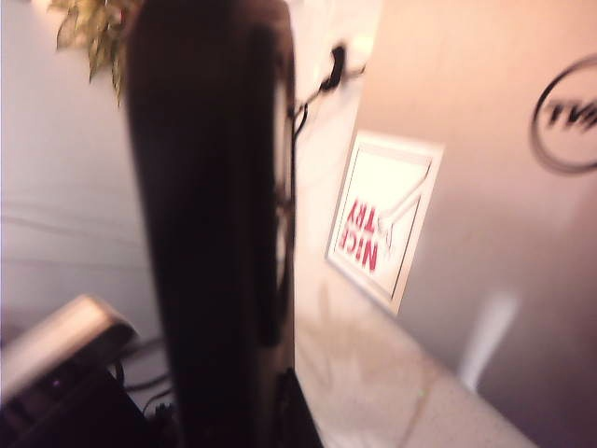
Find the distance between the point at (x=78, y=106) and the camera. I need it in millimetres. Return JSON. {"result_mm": 954}
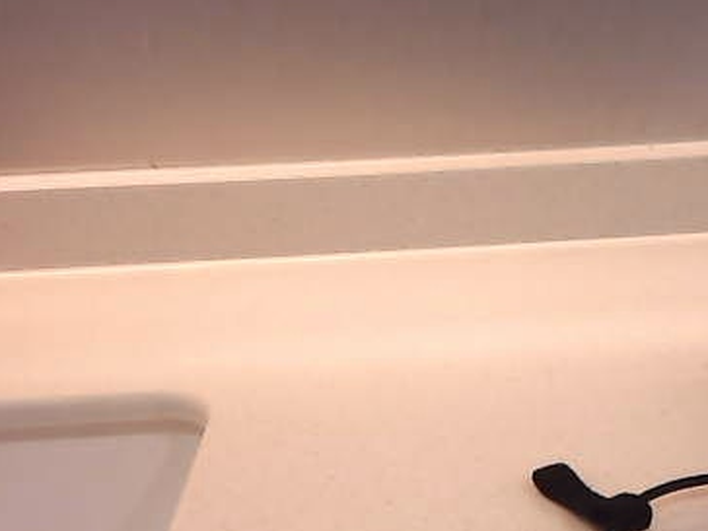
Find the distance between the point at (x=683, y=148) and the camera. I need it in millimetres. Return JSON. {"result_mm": 498}
